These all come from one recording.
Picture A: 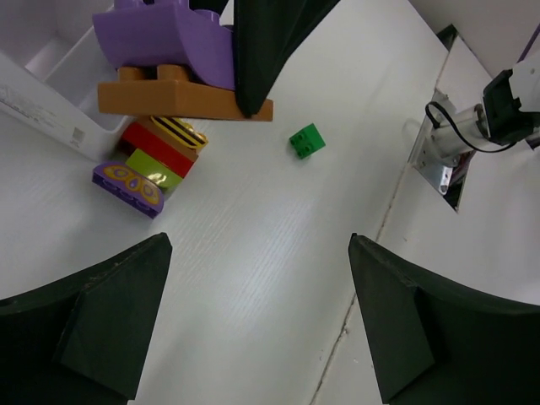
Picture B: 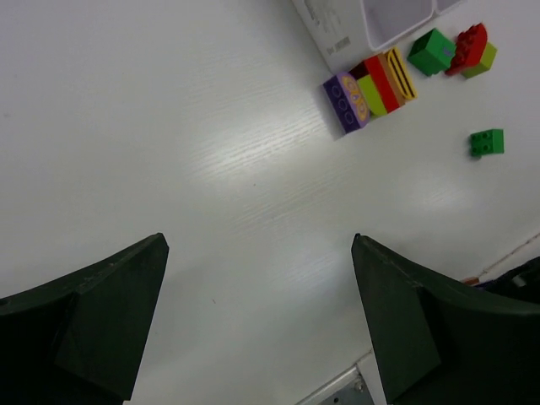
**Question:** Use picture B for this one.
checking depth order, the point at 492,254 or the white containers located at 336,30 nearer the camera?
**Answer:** the white containers located at 336,30

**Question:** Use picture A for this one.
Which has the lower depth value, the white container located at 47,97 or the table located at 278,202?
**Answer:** the white container

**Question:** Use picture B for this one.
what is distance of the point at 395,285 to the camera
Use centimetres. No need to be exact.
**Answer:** about 10 centimeters

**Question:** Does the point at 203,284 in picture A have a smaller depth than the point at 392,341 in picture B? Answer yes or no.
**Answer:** no

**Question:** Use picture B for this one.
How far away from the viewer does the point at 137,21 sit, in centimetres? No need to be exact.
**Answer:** about 31 centimeters

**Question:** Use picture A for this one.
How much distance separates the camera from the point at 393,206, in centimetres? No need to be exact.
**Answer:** about 47 centimeters

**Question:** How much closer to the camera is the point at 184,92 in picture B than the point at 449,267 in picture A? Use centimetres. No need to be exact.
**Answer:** 18 centimeters

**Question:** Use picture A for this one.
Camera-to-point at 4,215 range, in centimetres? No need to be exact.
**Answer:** about 25 centimeters

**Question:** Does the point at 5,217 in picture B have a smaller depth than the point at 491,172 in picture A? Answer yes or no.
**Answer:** yes

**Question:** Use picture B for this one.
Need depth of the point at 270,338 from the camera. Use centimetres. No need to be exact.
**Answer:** about 34 centimeters

